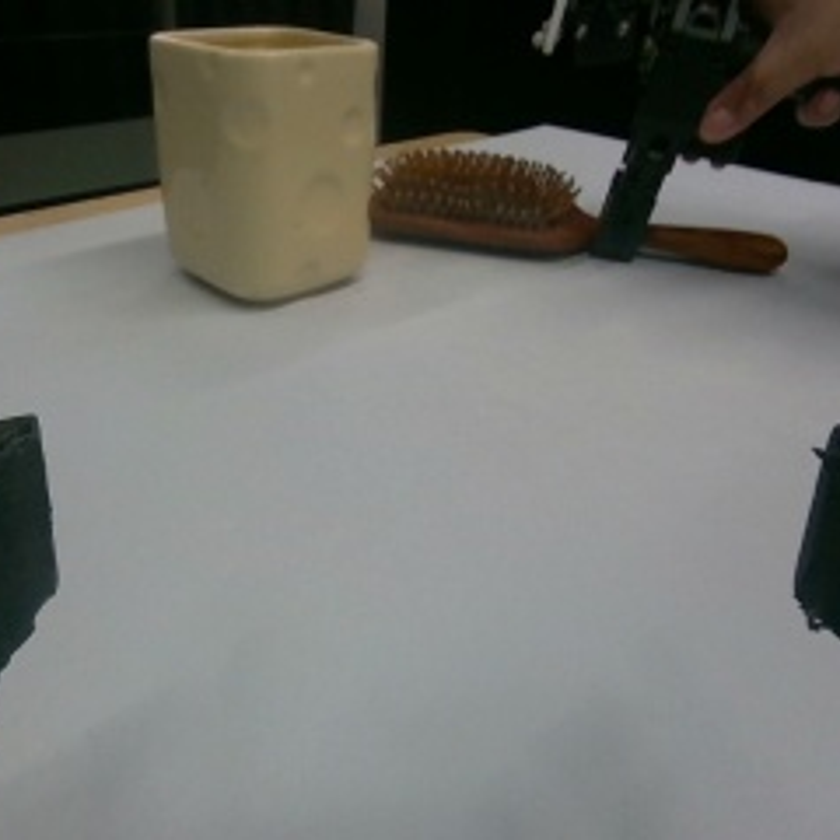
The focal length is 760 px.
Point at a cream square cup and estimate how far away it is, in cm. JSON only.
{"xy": [264, 89], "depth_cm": 30.3}
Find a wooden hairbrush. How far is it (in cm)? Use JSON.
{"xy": [481, 201], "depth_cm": 41.6}
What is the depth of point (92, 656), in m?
0.181
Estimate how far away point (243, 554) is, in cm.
21.3
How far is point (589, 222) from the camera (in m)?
0.428
